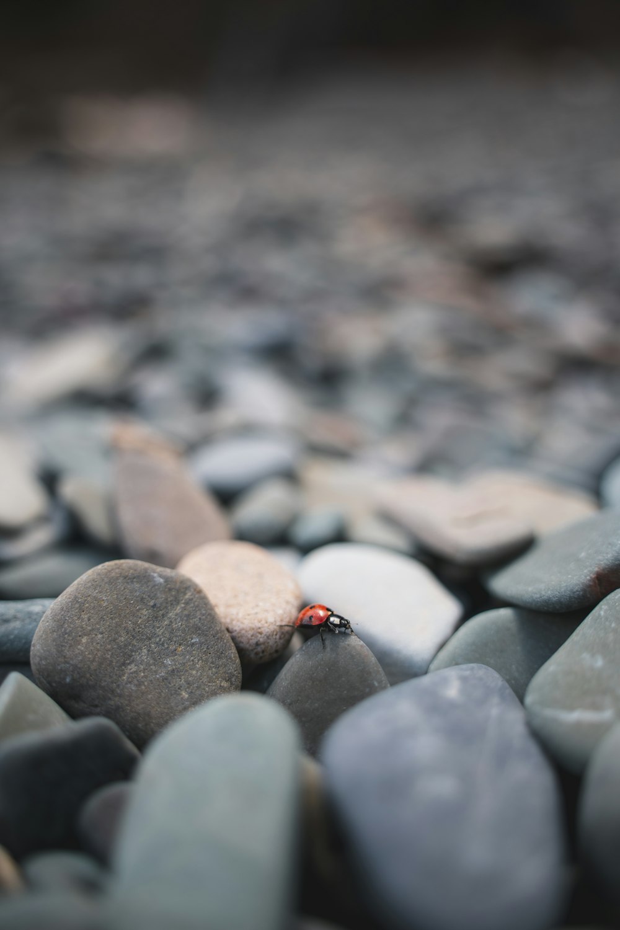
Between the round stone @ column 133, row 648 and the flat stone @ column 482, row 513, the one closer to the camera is the round stone.
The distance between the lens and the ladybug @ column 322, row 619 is 9.0 cm.
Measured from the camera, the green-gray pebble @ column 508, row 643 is 9.3 cm away.
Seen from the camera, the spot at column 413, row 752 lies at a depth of 7.2 cm.
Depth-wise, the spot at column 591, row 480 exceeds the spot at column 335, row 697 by 5.2 cm.
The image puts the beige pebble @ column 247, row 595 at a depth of 9.9 cm.
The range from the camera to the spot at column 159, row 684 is 8.7 cm.
